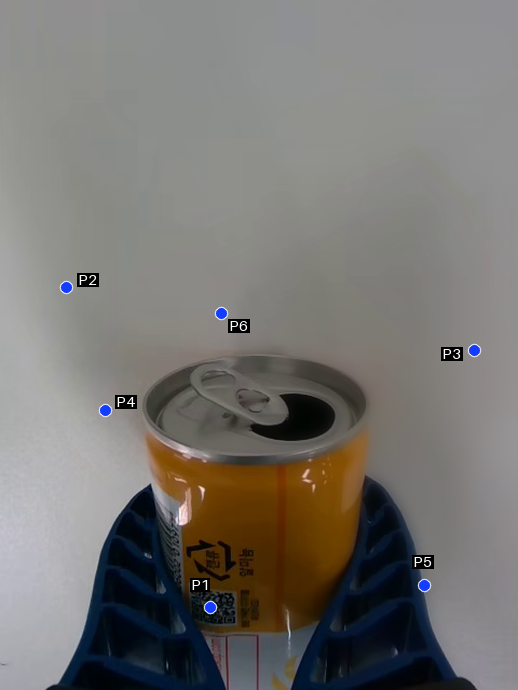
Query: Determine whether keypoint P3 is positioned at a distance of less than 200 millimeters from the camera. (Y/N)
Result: Y
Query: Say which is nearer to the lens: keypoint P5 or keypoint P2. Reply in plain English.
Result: Keypoint P2, by the look of it.
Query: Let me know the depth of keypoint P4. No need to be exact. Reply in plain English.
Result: Approximately 141 millimeters.
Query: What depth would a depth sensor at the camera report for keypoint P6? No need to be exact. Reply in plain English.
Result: 125 millimeters or so.
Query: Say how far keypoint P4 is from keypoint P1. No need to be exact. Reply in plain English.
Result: My estimate is 71 millimeters.
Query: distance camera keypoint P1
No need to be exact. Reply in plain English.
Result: I'd say 96 millimeters.
